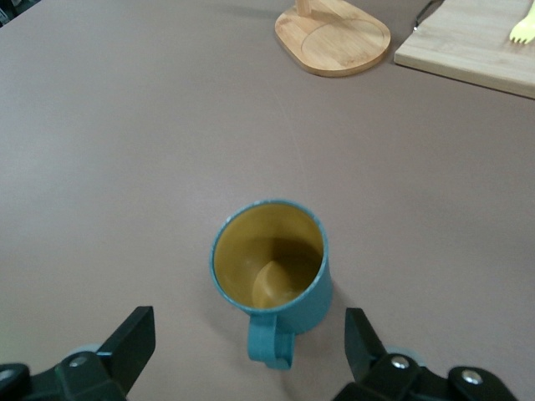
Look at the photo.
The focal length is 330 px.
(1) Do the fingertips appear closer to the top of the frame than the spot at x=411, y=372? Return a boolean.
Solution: true
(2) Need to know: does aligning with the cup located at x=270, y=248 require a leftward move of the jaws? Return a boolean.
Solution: false
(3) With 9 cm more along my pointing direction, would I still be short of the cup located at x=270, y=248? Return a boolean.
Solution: true
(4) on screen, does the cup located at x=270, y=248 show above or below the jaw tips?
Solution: above
